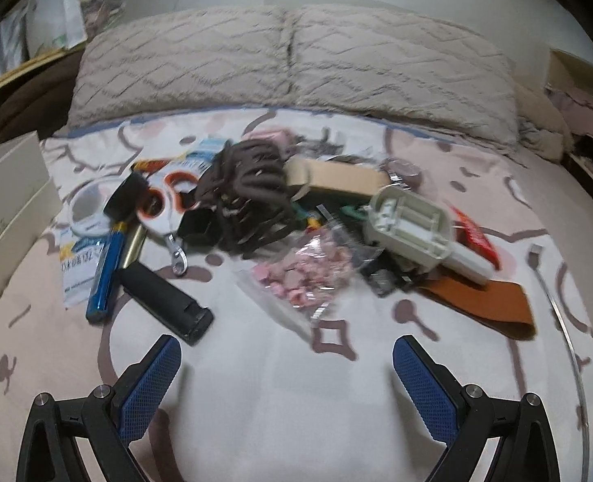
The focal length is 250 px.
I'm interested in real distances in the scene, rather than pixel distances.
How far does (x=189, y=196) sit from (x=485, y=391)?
9.97 inches

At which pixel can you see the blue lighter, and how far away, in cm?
(106,265), 13.8 cm

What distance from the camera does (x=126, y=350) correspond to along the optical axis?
0.363 feet

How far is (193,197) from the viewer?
187 mm

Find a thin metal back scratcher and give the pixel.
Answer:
[551, 294]

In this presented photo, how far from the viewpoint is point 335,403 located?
0.102 metres

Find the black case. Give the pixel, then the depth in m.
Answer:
[163,300], 0.129 m

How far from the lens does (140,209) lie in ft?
0.578

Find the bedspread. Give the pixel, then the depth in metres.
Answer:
(286,433), 0.090 metres

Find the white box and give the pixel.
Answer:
(4,196)

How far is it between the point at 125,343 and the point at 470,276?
0.768 feet

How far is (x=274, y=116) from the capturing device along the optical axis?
12.33 inches

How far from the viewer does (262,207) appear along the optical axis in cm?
16.0

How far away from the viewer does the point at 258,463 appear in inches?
3.06

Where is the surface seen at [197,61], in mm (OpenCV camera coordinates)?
(-225, -432, 449)

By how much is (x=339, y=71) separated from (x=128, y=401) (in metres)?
0.630

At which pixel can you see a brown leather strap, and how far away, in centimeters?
(485, 307), 13.9 centimeters

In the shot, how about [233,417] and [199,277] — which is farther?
[199,277]

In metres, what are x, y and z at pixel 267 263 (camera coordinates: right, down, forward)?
(-0.018, 0.013, 0.153)

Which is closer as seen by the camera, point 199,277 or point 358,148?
point 199,277

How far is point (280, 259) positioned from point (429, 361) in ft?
0.335

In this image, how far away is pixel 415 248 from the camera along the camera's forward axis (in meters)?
0.145

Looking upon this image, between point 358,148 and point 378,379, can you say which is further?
point 358,148
